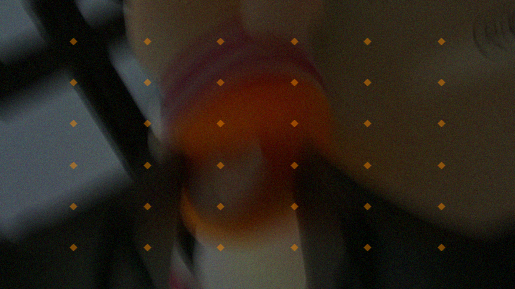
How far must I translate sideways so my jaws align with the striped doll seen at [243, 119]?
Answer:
Right 0.4 cm
